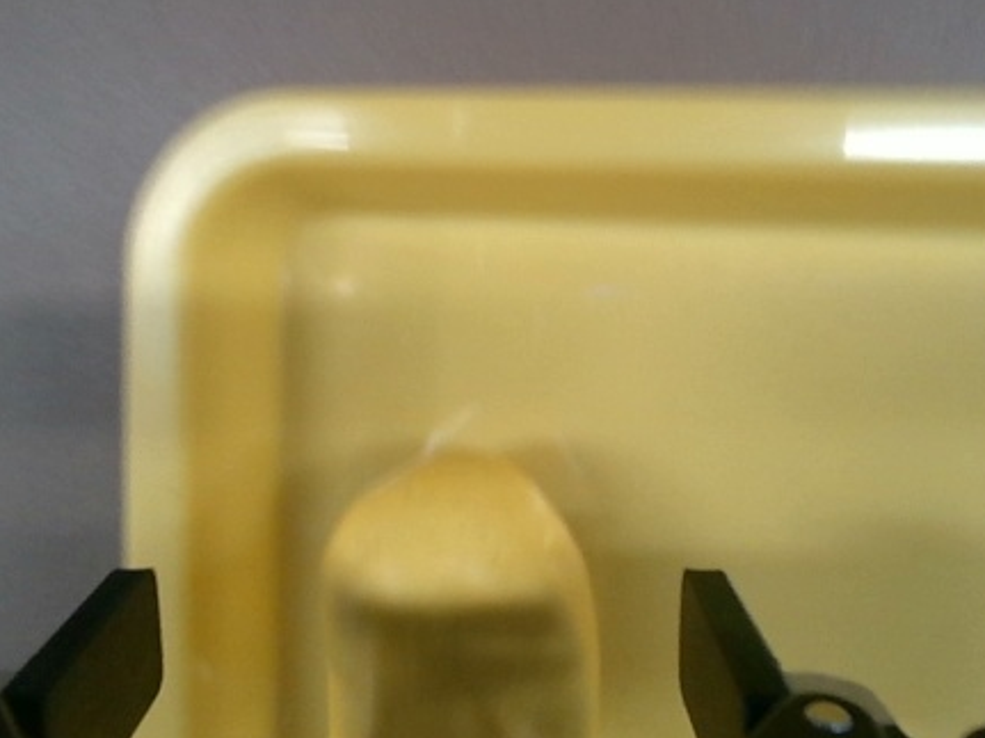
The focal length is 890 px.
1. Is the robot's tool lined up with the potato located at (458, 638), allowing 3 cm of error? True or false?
true
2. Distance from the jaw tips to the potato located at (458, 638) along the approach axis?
2.2 cm from the fingertips.
